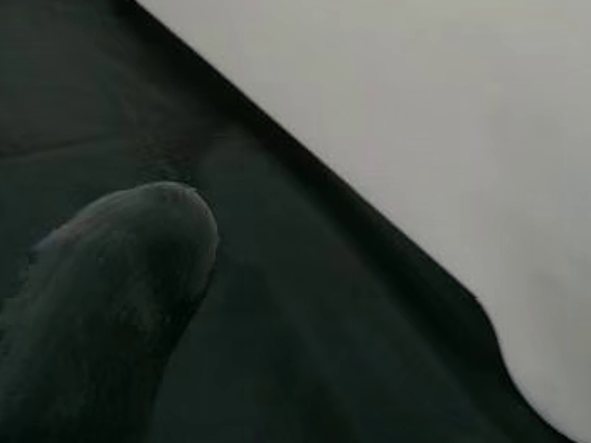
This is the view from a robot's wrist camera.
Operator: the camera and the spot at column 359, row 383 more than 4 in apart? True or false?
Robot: true
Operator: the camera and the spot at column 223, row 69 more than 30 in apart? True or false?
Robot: false
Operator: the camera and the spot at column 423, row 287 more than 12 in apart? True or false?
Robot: false
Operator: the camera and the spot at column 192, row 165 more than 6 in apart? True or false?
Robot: true
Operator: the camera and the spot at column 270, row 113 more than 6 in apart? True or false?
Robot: true
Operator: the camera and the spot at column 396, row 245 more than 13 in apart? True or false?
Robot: false
